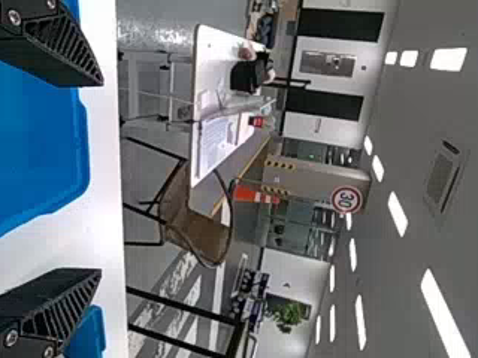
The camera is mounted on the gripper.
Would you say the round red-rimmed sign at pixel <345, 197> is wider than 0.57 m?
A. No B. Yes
A.
